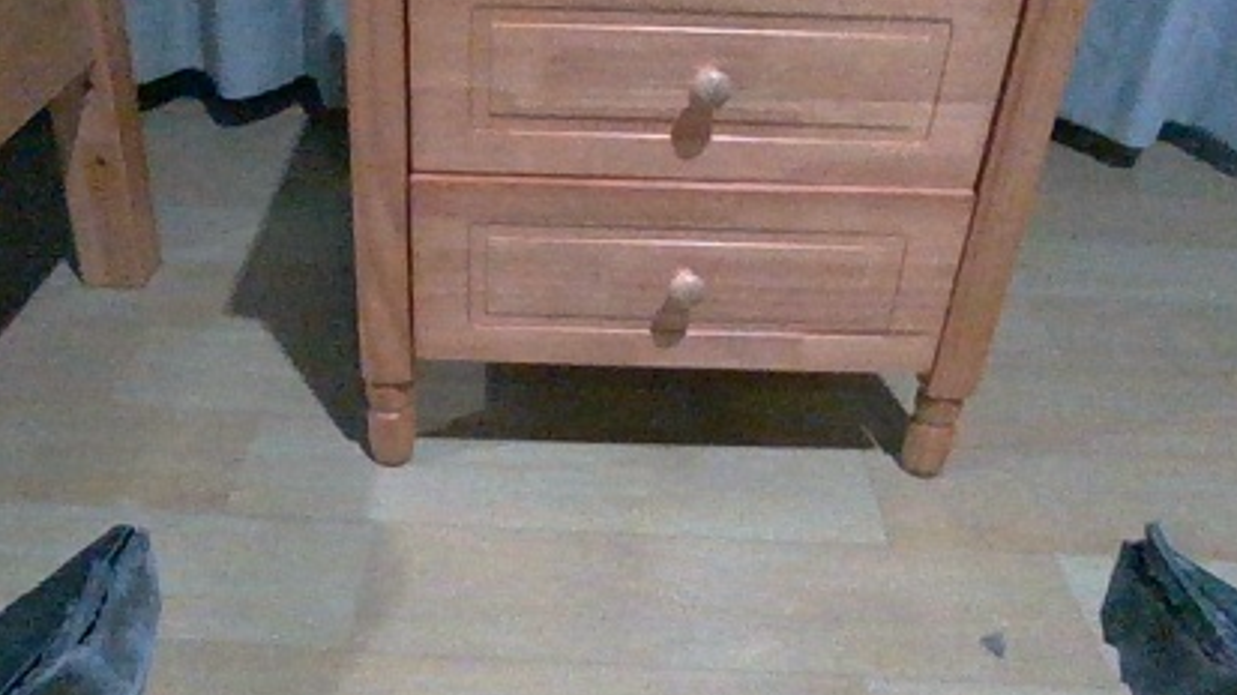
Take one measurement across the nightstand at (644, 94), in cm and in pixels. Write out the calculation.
True size ≈ 42.5 cm
Edge pixels: (348, 88), (1058, 104)
Apparent size = sqrt((1058 - 348)^2 + (104 - 88)^2) = 710 px
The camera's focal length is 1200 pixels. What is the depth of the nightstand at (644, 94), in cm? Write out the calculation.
Depth = focal length * true size / apparent size = 1200 * 42.5 / 710 = 71.8 cm
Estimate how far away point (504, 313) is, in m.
0.796
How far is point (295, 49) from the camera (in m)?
1.272
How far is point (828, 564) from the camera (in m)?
0.813
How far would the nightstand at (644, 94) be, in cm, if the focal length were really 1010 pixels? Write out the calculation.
Depth = focal length * true size / apparent size = 1010 * 42.5 / 710 = 60.5 cm
